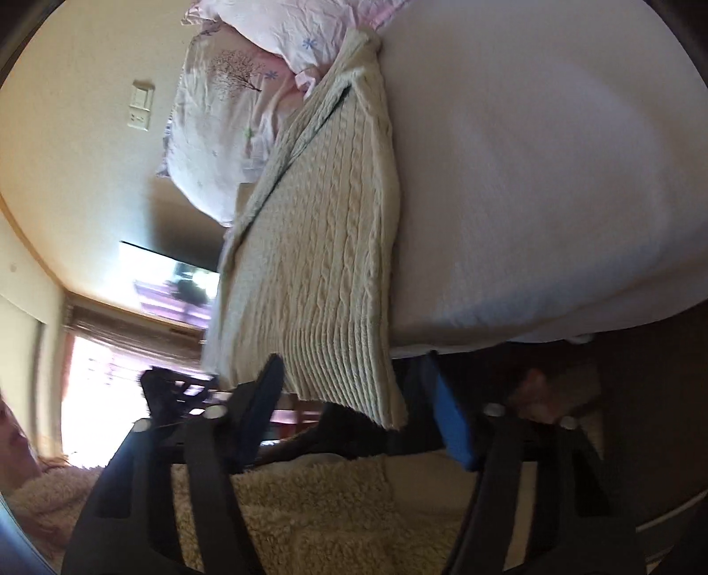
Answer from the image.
How far from the camera would you say the surface at (254,220) is? A rough figure will do.
=> Approx. 449 millimetres
does the surface at (158,244) sit further than 2000 millimetres away from the lens
Yes or no?
=> No
How far away from the viewer does the surface at (204,133) sit? A rough figure will do.
=> Approx. 480 millimetres
The surface at (368,244) closer than the surface at (156,331)? Yes or no?
=> Yes
Find the distance between the surface at (489,256) and the camera. A rough figure will do.
=> Approx. 79 millimetres
Depth to the surface at (460,127), please. A rough figure will do.
=> Approx. 99 millimetres
How far is the surface at (204,133) from the surface at (460,127)? A rough figure will do.
=> Approx. 612 millimetres
